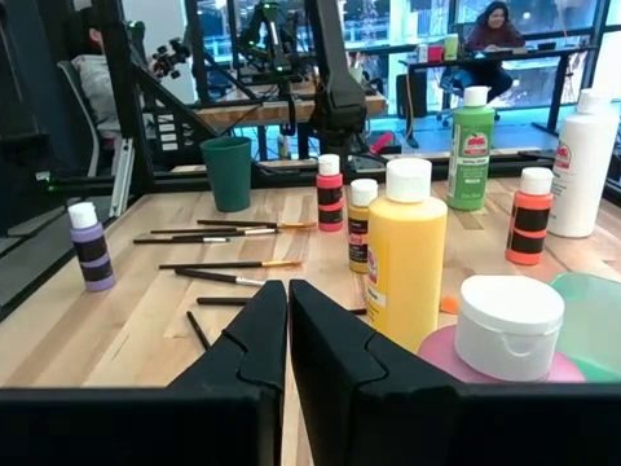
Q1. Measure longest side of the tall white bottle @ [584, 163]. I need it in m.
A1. 0.165

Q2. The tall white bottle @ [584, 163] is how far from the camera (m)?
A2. 0.454

